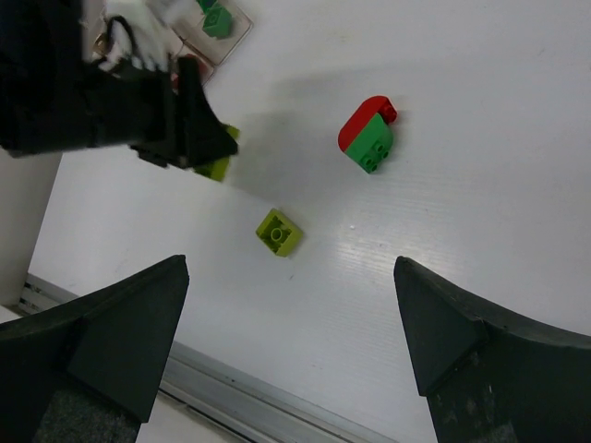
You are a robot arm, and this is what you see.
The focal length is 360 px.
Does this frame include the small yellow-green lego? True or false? True
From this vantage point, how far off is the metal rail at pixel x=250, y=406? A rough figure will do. 15 inches
